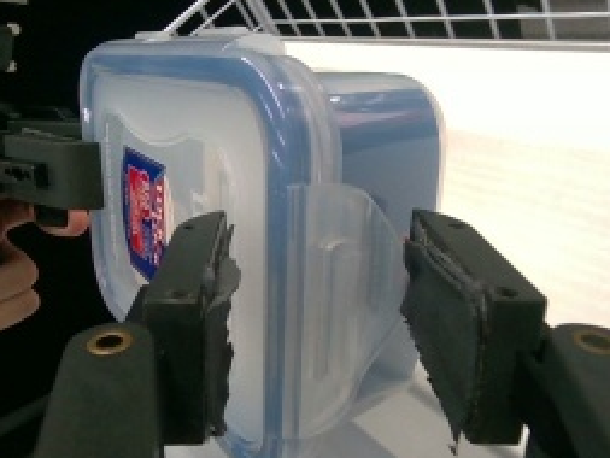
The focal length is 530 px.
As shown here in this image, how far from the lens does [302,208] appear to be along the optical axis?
0.291 feet

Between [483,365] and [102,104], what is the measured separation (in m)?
0.16

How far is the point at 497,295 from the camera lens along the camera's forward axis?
74 mm

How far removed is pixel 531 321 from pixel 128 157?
13.8 cm

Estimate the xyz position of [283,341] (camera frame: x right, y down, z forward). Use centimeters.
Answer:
(-0.4, 2.0, 9.6)

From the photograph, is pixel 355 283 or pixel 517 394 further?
pixel 355 283

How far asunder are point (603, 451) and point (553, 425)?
13mm

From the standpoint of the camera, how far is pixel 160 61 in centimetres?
14.6

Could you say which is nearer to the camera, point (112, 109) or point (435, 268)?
point (435, 268)

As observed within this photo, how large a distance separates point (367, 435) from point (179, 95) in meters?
0.29

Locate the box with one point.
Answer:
[247, 198]

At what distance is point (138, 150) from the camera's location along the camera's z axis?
0.17 metres

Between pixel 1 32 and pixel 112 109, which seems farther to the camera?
pixel 1 32

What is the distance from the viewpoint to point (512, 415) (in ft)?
0.26

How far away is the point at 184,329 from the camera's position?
0.07m

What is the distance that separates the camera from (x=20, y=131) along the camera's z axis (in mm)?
225

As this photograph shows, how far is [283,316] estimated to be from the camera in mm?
94

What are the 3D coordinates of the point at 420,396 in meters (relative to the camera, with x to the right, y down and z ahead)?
(0.075, 0.109, 0.346)
